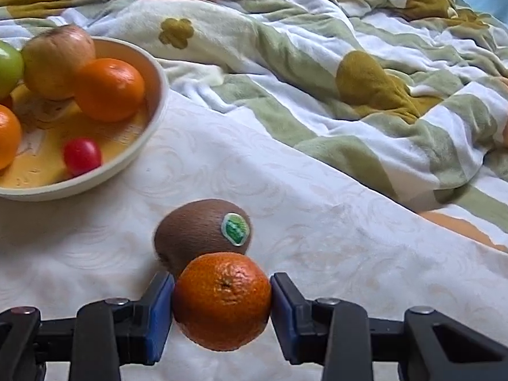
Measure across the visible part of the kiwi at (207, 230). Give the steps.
Actual span ~ 6.1 cm
Endpoints: (154, 249), (249, 217)
Apparent span = sqrt((249 - 154)**2 + (249 - 217)**2) = 100 px
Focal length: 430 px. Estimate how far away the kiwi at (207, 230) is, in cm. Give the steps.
Depth = focal length * actual span / apparent span = 430 * 6.1 / 100 = 26.2 cm
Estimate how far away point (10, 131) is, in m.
0.29
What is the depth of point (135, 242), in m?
0.28
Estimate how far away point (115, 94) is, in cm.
32.0
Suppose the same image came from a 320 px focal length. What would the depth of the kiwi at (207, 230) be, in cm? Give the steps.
Depth = focal length * actual span / apparent span = 320 * 6.1 / 100 = 19.5 cm
